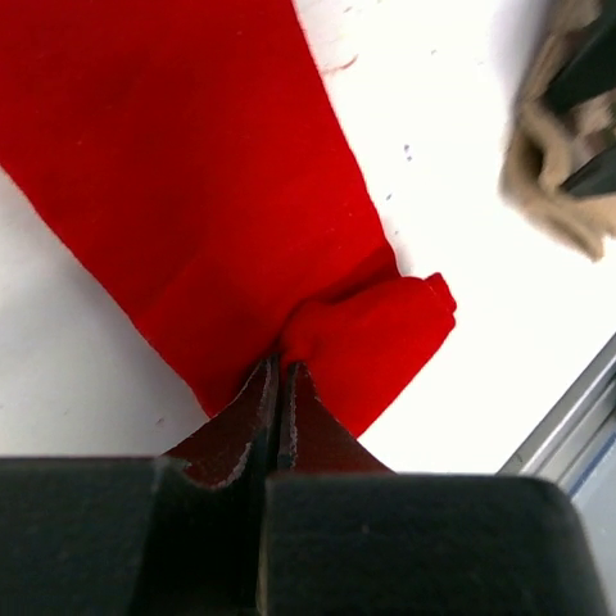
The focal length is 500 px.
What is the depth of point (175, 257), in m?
0.126
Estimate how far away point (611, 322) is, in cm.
30.0
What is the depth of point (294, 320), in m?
0.146
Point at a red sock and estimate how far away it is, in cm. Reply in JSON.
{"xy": [167, 131], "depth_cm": 11.7}
